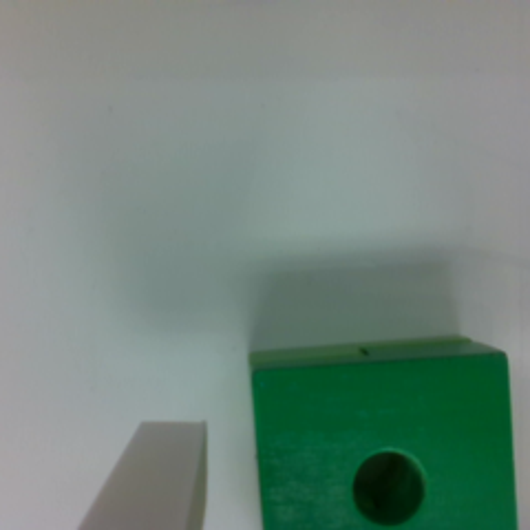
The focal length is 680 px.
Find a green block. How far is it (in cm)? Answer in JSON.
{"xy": [389, 433], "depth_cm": 15.9}
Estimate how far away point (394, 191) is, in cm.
18.4
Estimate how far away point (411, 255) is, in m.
0.18
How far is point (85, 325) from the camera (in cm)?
18.4
